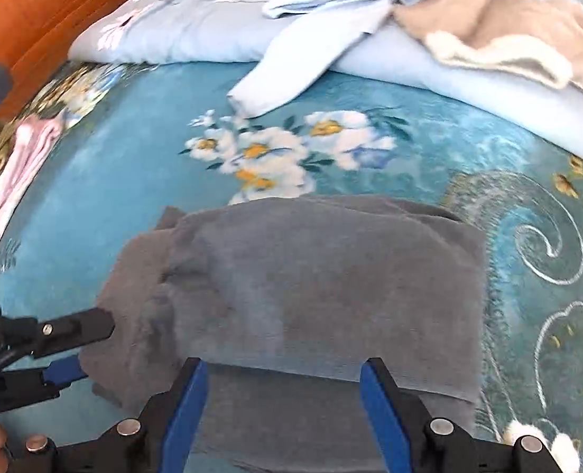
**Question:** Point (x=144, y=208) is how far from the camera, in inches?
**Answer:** 12.6 inches

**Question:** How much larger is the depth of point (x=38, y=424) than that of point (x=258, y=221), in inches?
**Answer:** 1.8 inches

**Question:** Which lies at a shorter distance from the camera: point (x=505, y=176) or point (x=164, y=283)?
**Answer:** point (x=164, y=283)

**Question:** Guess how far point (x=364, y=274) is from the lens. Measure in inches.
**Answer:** 6.1 inches

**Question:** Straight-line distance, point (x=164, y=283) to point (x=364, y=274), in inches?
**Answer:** 4.4 inches

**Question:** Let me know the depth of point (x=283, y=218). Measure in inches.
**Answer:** 7.0 inches

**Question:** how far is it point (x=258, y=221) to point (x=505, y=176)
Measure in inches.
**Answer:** 9.2 inches

